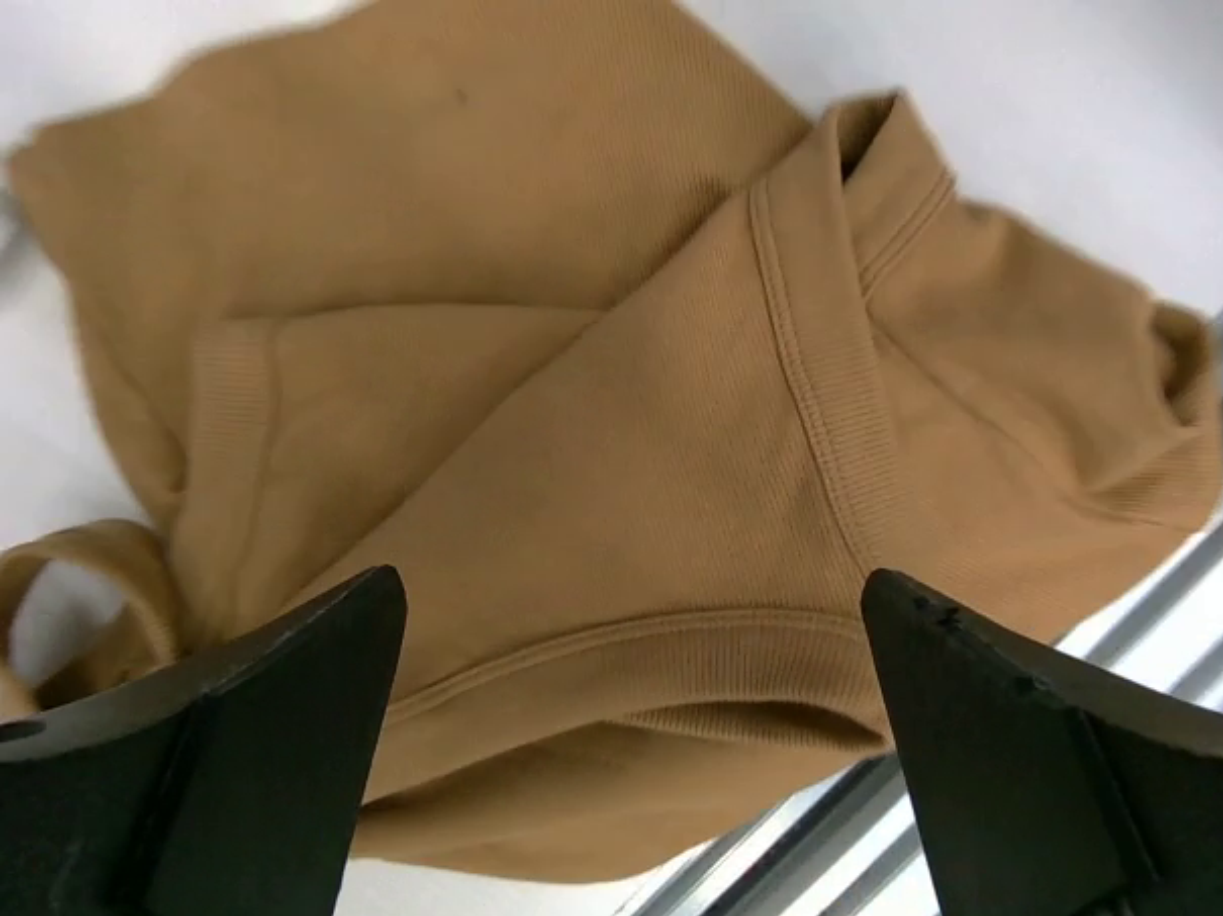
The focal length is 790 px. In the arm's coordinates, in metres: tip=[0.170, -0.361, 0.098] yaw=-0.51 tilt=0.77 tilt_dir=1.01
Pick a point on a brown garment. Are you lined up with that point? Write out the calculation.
Brown garment: at (500, 298)
Going straight down, the gripper lands at: (630, 548)
Gap right in the picture ~ -0.035 m
Gap up in the picture ~ 0.065 m
Picture right, in the arm's axes = (cos(yaw), sin(yaw)) = (cos(-0.51), sin(-0.51)) = (0.873, -0.488)
Picture up, in the arm's axes = (-sin(yaw), cos(yaw)) = (0.488, 0.873)
Move = gap right * picture right + gap up * picture up = -0.035 * (0.873, -0.488) + 0.065 * (0.488, 0.873) = (0.001, 0.074) m
Goal = tip + move = (0.170, -0.361) + (0.001, 0.074) = (0.171, -0.287) m
Length of the move = sqrt(0.001**2 + 0.074**2) = 0.074 m
Lined up (within 0.02 m)? 0.074 >= 0.02, so no
